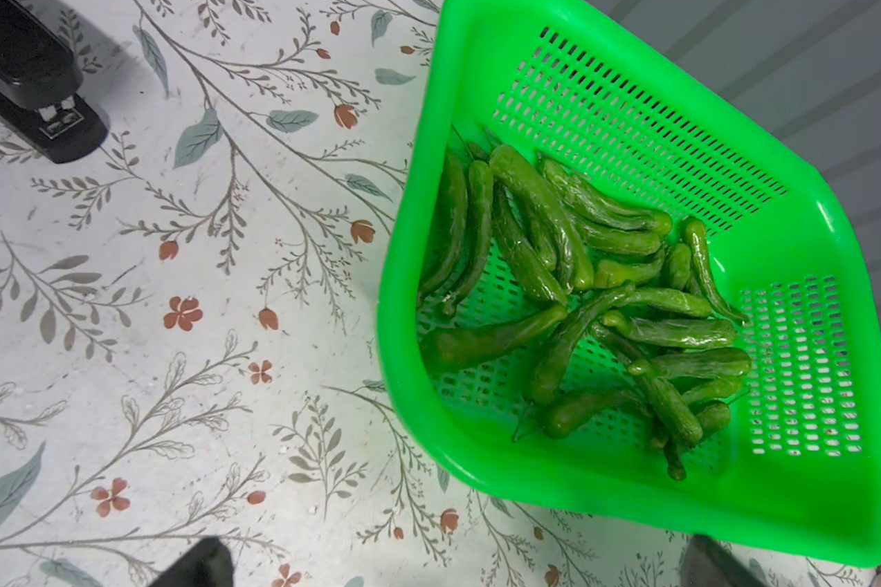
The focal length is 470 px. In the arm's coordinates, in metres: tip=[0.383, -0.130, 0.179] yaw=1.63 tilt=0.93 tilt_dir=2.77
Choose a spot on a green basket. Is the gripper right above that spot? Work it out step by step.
Green basket: at (616, 490)
Going straight down, the gripper lands at: (292, 511)
Error right in the image: about 0.114 m
Error up in the image: about 0.008 m
Image right, in the arm's axes = (cos(yaw), sin(yaw)) = (cos(1.63), sin(1.63)) = (-0.059, 0.998)
Image up, in the arm's axes = (-sin(yaw), cos(yaw)) = (-0.998, -0.059)
Move = error right * image right + error up * image up = 0.114 * (-0.059, 0.998) + 0.008 * (-0.998, -0.059) = (-0.015, 0.113) m
Target = tip + move = (0.383, -0.130) + (-0.015, 0.113) = (0.368, -0.017) m
Length of the move = sqrt((-0.015)^2 + 0.113^2) = 0.114 m
Lined up (within 0.02 m)? 0.114 >= 0.02, so no
